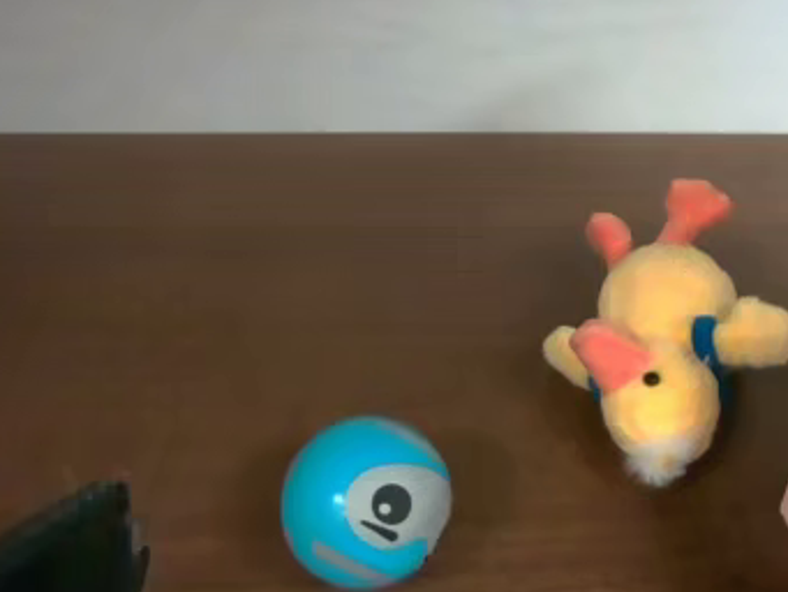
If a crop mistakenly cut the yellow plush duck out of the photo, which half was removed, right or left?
right
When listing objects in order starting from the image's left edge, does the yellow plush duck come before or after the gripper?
after
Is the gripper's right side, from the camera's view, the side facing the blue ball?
no
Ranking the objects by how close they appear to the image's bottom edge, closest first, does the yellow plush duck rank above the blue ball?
no
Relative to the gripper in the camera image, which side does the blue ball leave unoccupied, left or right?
right
